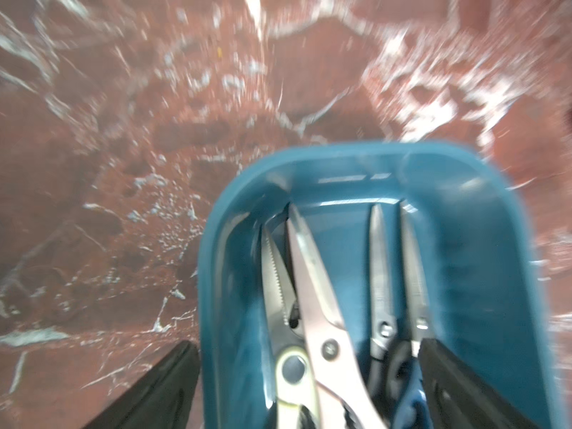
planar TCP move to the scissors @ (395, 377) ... 0.056 metres to the right / 0.070 metres down
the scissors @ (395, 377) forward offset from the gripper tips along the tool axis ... 0.030 metres
